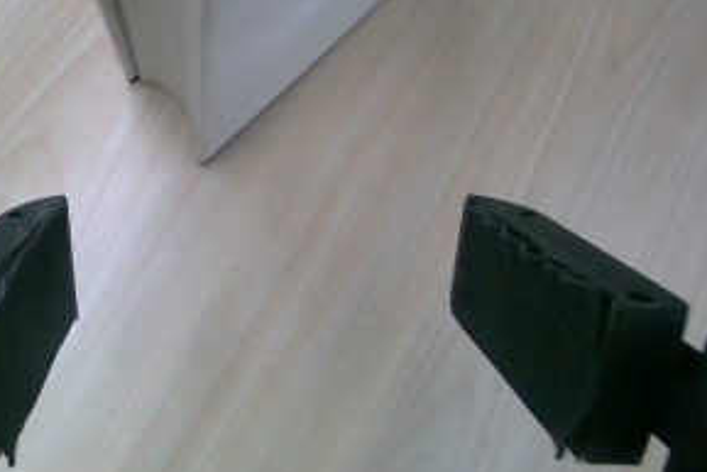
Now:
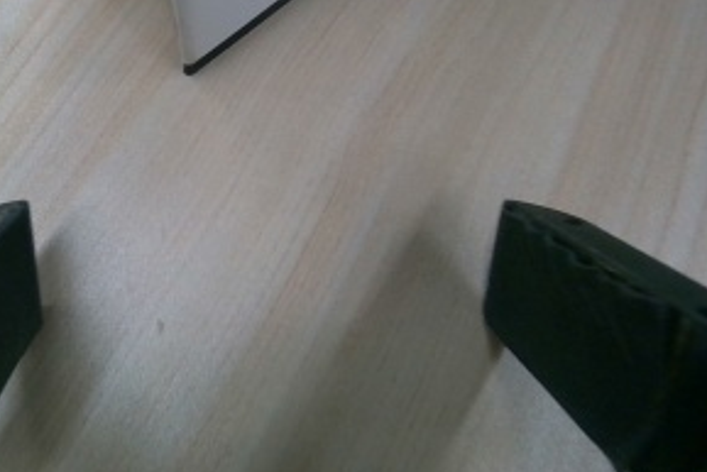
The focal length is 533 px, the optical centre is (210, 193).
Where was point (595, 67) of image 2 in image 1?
[478, 118]
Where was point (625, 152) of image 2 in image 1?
[487, 171]
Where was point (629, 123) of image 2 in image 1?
[492, 153]
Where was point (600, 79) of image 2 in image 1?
[480, 126]
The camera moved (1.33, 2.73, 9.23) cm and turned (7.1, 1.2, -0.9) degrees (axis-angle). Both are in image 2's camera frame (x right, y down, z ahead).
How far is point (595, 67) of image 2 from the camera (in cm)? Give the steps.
In image 1: (478, 118)
Lens distortion: small
Without the rotation = (478, 118) rotated by (-7.1, -1.2, 0.9) degrees = (462, 189)
Parallax in x = 462 - 595 = -133 px
Pixels from centre = 462 - 210 = 252 px
Depth = (focal length * move right - pixels from centre * move ahead) / parallax = (533 * 1.33 - 252 * 9.23) / (-133) = (708.89 - 2325.96) / (-133) = -1617.07 / (-133) = 12.2 cm
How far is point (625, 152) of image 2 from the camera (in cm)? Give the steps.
In image 1: (487, 171)
Lens distortion: small
Without the rotation = (487, 171) rotated by (-7.1, -1.2, 0.9) degrees = (474, 241)
Parallax in x = 474 - 625 = -151 px
Pixels from centre = 474 - 210 = 264 px
Depth = (focal length * move right - pixels from centre * move ahead) / parallax = (533 * 1.33 - 264 * 9.23) / (-151) = (708.89 - 2436.72) / (-151) = -1727.83 / (-151) = 11.4 cm
